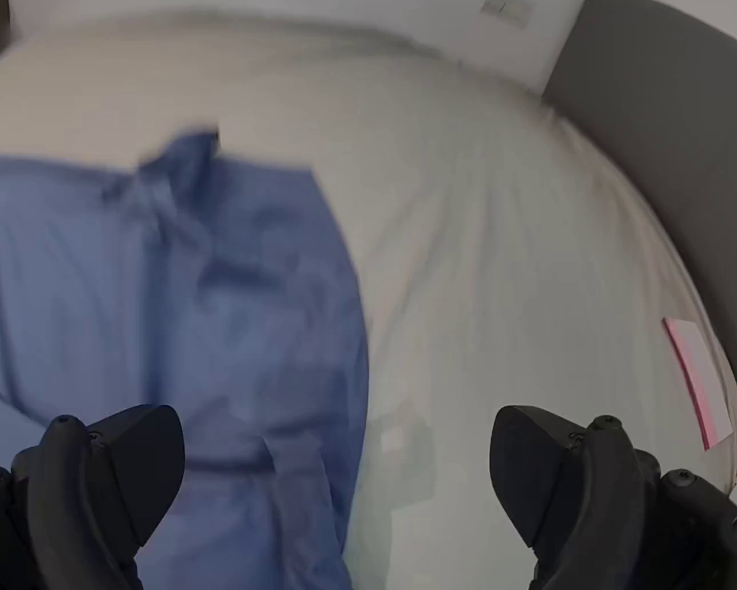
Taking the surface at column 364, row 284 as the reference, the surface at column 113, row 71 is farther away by 11.0 cm.
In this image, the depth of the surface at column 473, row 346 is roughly 25.9 cm.
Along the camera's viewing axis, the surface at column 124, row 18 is 59.3 cm out.
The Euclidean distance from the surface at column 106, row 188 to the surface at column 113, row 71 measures 40.0 cm.
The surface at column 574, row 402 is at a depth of 25.3 cm.
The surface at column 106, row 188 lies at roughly 23.3 cm from the camera.
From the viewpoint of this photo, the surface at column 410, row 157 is 39.2 cm away.
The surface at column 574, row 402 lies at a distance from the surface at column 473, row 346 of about 11.8 cm.
